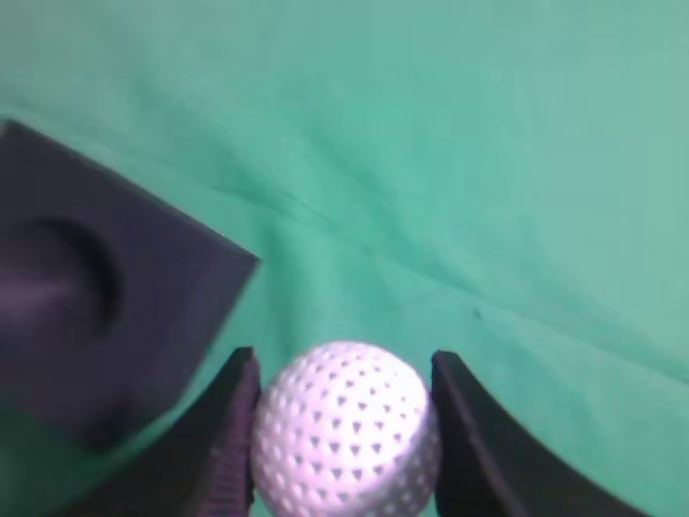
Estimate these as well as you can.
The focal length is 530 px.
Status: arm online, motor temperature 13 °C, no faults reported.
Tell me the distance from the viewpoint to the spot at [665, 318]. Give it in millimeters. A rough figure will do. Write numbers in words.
two hundred sixty-three millimetres
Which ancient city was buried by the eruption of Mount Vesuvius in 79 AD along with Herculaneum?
Pompeii
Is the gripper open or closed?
The gripper is partly open, with its two fingers apart.
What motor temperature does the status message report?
13 °C
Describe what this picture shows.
A pale, dimpled round object sits between two dark gripper fingers above a wrinkled green surface, with a dark square-edged object at the left.
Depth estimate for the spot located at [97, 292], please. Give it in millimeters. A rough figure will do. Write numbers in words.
one hundred sixty-five millimetres
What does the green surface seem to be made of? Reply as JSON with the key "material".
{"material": "fabric"}
